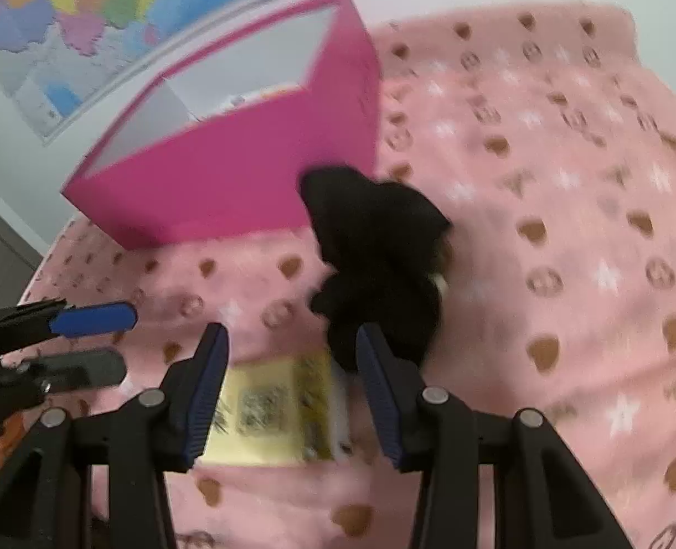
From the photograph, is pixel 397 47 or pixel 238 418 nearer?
pixel 238 418

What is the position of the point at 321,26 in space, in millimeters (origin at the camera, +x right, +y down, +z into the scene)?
(-9, -274, 305)

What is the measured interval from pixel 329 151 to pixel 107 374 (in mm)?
161

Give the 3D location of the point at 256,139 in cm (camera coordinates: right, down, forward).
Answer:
(-4.5, -7.7, 18.0)

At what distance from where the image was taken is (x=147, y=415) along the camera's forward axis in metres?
0.064

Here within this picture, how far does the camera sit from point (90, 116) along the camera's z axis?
490mm

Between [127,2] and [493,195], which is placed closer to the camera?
[493,195]

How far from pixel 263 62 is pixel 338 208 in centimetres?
30.8

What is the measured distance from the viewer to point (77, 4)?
28.0cm

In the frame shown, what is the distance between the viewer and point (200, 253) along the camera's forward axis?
10.87 inches

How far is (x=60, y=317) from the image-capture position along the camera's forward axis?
0.153 m

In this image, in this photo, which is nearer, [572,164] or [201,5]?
[572,164]

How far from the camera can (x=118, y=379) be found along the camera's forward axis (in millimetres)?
122

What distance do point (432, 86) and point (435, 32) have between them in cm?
7.8

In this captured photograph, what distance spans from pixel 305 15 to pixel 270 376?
360mm

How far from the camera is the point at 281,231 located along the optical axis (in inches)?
9.96

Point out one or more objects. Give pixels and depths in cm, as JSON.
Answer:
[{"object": "magenta box", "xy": [249, 176], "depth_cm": 20.7}, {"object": "pink patterned blanket", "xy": [582, 243], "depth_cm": 15.7}, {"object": "yellow printed packet", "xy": [277, 409], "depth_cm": 14.4}]

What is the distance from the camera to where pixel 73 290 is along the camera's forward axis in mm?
334
